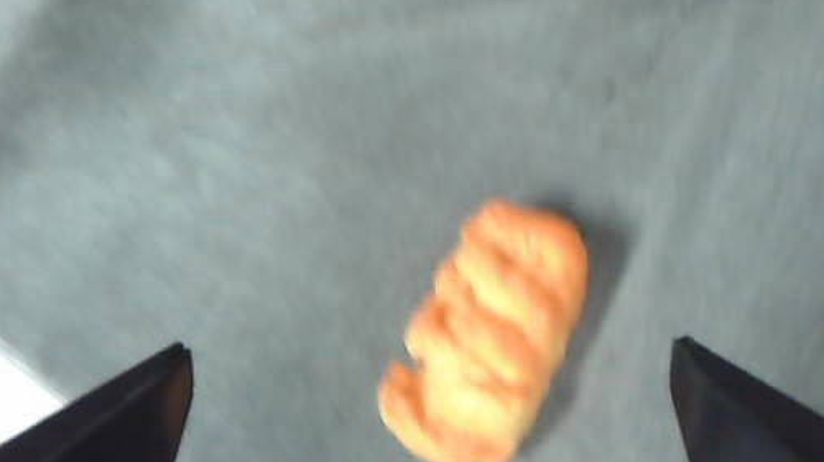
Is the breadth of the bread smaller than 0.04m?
No
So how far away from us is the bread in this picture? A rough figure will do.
Roughly 0.29m
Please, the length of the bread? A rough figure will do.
Roughly 0.11m
